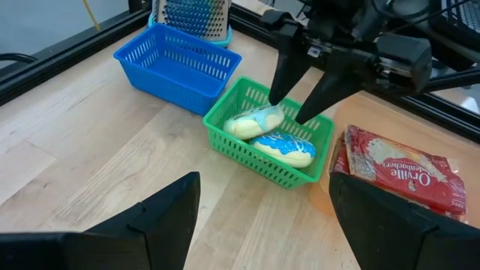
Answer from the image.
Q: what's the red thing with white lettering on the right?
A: It's a red plastic package with Orillera-like lettering on it, probably a packaged food.
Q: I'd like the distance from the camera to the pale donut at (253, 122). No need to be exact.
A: about 12 inches
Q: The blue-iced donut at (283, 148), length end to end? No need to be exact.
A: about 3 inches
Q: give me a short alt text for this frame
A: A robot gripper reaches into a small basket of wrapped baked goods on a wooden tabletop.
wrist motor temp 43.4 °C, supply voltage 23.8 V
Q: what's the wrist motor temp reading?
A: The wrist motor is at 43.4 °C.
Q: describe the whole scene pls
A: A black robot gripper is over a green plastic basket holding two pale items, one with blue on top, on a light wood-look table. A blue basket sits behind it with a grey one further back, and a red package lies to the right. Dark gripper fingers also show along the bottom edge, and a black frame runs along the back of the table.
